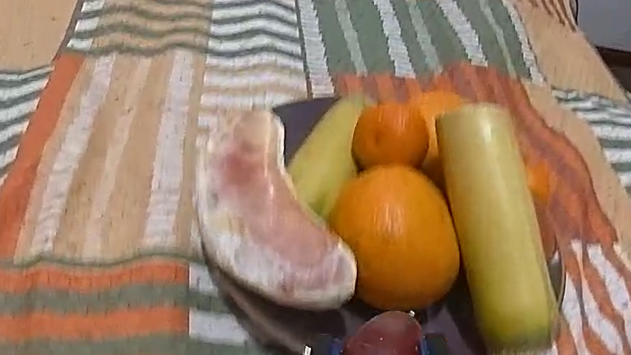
Operator: In standard pixel coordinates, does the banana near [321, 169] have a larger x-coordinate than the long yellow fruit near [493, 213]?
Robot: no
Operator: To push the long yellow fruit near [493, 213] closer to the banana, which way in the camera image should the gripper shove it, right or left?
Robot: left
